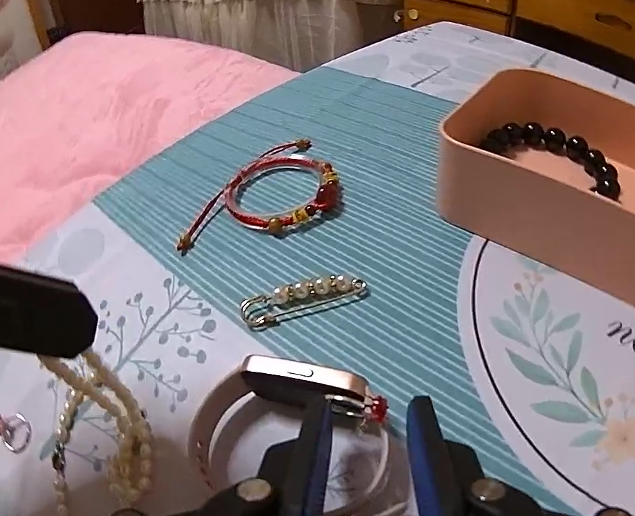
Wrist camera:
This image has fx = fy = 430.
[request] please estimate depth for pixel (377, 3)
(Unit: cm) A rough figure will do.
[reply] 110 centimeters
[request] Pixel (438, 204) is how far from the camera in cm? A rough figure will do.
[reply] 21 centimeters
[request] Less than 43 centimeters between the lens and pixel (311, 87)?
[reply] yes
